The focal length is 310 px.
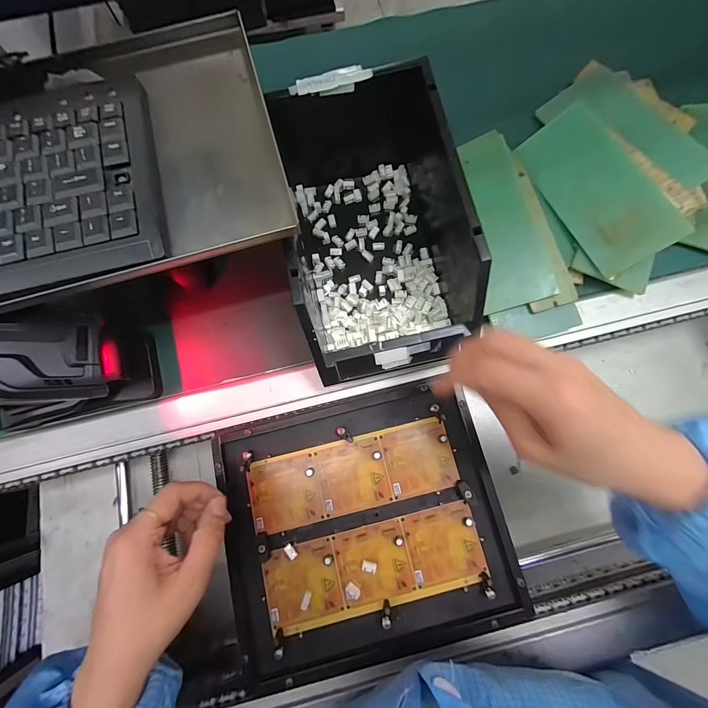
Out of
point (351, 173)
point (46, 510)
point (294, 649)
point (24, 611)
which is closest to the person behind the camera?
point (294, 649)

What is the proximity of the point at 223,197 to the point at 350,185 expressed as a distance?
19.5 cm

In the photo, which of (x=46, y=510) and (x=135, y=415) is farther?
(x=46, y=510)

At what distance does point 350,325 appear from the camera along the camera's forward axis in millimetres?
337

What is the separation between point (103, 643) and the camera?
0.20 m

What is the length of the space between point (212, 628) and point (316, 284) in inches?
17.10

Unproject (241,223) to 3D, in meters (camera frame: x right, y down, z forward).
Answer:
(-0.079, -0.092, 0.220)

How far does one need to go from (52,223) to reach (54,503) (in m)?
0.42

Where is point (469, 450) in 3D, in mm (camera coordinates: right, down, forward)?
(119, 100, 323)

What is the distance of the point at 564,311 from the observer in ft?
1.09

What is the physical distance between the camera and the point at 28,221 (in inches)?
8.02

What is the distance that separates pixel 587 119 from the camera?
34.5cm

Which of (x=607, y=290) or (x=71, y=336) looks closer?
(x=71, y=336)

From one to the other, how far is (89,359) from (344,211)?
0.29 m

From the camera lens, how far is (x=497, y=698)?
20.9cm

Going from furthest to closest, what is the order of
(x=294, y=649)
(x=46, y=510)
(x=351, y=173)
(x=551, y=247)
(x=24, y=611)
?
(x=24, y=611), (x=46, y=510), (x=351, y=173), (x=551, y=247), (x=294, y=649)

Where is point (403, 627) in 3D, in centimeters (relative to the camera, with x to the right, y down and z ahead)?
(4.7, 25.7, 29.4)

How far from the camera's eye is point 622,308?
1.147ft

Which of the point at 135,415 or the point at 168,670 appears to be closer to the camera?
the point at 168,670

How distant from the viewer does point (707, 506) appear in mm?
167

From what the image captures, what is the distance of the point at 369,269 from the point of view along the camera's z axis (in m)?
0.36

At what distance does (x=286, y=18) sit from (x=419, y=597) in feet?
5.70

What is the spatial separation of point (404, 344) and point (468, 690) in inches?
9.99
